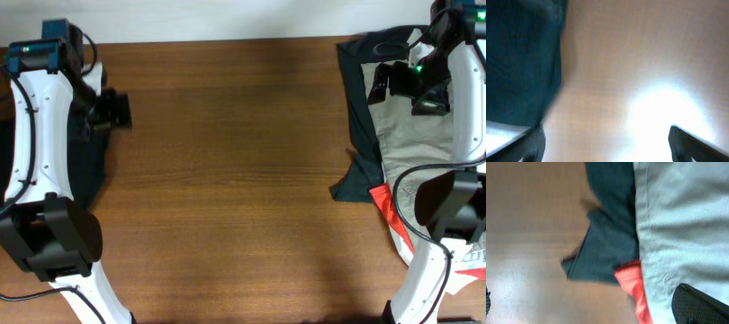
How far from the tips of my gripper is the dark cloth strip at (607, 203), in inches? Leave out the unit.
7.5
